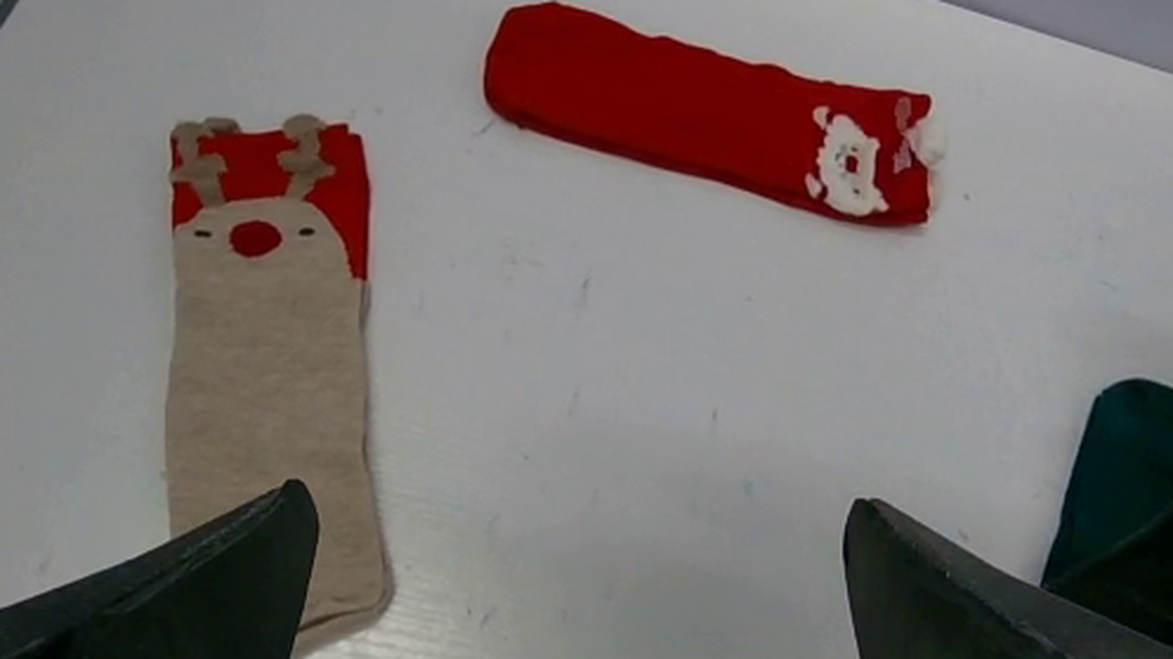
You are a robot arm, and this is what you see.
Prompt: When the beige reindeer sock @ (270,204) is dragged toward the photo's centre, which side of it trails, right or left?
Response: left

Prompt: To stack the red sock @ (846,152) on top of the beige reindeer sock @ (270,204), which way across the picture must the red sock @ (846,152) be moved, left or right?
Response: left

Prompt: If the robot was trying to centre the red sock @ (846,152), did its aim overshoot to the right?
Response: no

